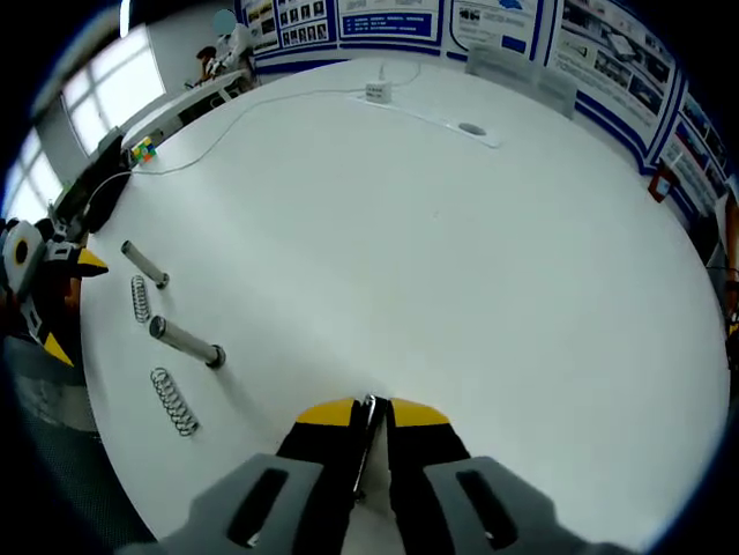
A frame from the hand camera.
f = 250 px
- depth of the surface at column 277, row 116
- 32.2 cm
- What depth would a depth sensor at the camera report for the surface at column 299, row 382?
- 12.6 cm
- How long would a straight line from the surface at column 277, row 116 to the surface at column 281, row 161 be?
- 18.4 cm
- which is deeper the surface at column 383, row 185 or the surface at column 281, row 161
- the surface at column 281, row 161
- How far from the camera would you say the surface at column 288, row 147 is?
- 25.3 cm
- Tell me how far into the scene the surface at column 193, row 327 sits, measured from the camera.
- 14.2 cm
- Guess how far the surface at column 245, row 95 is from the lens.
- 47.3 cm
